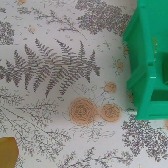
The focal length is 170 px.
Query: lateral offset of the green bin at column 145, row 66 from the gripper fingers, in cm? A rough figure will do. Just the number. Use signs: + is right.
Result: 6
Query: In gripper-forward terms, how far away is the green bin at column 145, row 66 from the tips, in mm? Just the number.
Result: 115
